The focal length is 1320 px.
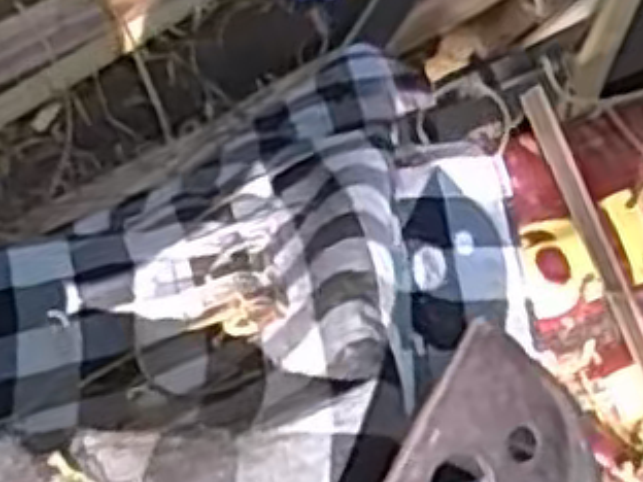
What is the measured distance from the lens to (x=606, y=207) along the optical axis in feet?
2.24

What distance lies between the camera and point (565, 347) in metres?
0.66

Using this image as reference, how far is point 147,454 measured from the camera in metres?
0.43

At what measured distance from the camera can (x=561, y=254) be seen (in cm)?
67.1

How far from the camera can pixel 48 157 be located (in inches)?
45.99

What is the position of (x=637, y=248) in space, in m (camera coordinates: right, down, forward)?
(0.161, 0.003, 0.674)

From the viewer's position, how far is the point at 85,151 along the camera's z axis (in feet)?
3.85

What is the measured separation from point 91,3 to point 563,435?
38.30 inches

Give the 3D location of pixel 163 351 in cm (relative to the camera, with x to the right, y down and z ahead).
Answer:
(-7.0, 4.9, 59.1)

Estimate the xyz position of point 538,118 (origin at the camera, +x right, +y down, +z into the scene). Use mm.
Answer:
(117, -66, 706)

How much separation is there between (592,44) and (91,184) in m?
0.45

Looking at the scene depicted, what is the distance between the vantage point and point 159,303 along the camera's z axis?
24.59 inches

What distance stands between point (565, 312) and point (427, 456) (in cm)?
32.3

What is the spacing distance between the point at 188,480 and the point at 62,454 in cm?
4.5

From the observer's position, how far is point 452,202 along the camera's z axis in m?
0.67

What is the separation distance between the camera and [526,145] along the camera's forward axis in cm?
73.1
